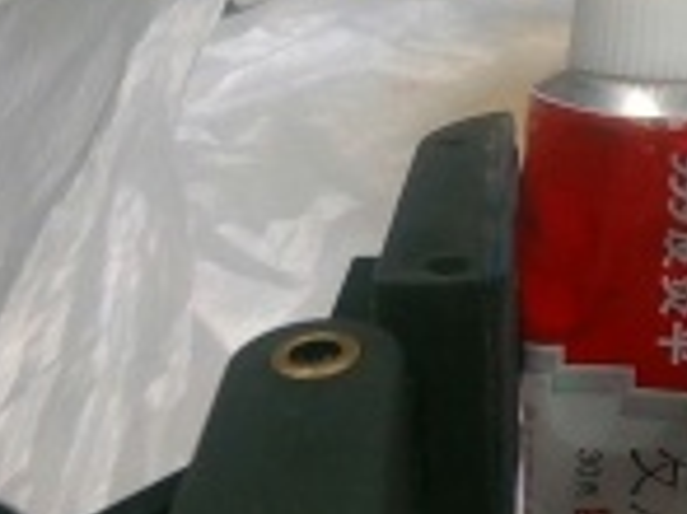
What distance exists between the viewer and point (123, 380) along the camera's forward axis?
277 millimetres

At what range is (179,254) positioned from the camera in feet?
0.99

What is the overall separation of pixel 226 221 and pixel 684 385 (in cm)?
23.6

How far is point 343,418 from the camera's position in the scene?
0.07m

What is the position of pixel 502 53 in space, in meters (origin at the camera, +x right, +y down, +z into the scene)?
(0.059, -0.076, 0.375)

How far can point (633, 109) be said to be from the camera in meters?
0.09

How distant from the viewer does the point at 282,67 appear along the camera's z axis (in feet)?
1.23

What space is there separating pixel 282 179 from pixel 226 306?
5.3 cm

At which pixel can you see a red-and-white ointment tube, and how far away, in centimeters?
(633, 268), 9.4 centimeters

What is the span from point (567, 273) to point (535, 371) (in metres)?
0.01

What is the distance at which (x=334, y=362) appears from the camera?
7.8 centimetres

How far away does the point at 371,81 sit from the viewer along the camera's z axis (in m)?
0.37

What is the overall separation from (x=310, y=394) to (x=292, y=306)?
22.3 cm

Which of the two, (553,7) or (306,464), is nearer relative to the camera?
(306,464)

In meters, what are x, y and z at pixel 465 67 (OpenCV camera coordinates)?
(0.045, -0.069, 0.370)

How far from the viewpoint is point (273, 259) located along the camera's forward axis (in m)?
0.31
